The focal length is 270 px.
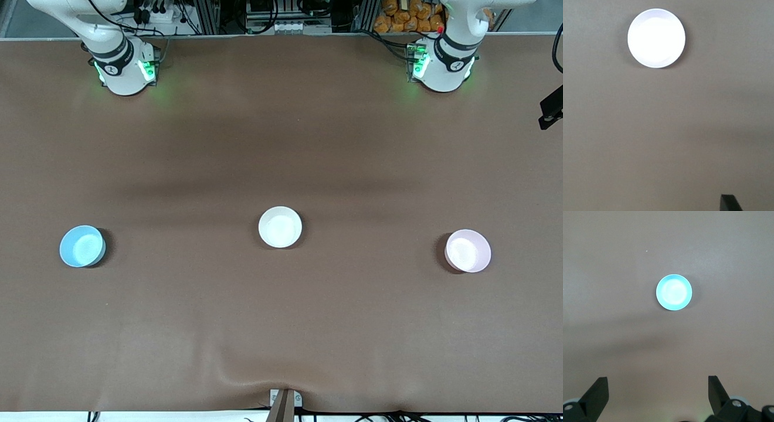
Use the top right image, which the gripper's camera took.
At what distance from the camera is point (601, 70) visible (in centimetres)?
62.1

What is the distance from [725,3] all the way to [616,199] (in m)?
0.534

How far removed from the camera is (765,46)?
2.007 feet

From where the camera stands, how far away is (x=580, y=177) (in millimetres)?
673

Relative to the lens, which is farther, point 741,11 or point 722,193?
point 722,193

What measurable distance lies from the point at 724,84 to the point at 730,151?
0.163 metres

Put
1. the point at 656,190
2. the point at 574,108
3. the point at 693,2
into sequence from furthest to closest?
the point at 656,190, the point at 574,108, the point at 693,2

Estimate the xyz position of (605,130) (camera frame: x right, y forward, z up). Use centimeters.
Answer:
(-15.2, 64.9, -6.0)

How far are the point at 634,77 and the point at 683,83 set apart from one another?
0.368 ft

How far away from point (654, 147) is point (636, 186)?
11.5 cm

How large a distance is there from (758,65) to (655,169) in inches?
13.48

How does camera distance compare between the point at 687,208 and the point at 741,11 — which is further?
the point at 687,208

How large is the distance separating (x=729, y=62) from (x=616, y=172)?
37.7 centimetres

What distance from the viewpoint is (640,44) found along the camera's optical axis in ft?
1.980

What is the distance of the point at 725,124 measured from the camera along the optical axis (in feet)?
2.122

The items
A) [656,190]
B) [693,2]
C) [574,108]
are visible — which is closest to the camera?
[693,2]

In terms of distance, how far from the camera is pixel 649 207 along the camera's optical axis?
69.0cm

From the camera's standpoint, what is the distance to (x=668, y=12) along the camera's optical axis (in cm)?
56.6

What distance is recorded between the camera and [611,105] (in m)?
0.637

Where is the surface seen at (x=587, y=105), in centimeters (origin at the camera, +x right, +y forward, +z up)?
(-19.2, 63.6, 0.1)

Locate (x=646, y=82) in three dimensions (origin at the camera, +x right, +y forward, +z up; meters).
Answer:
(-0.052, 0.628, 0.053)

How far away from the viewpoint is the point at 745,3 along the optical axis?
594mm

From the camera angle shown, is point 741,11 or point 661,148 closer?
point 741,11
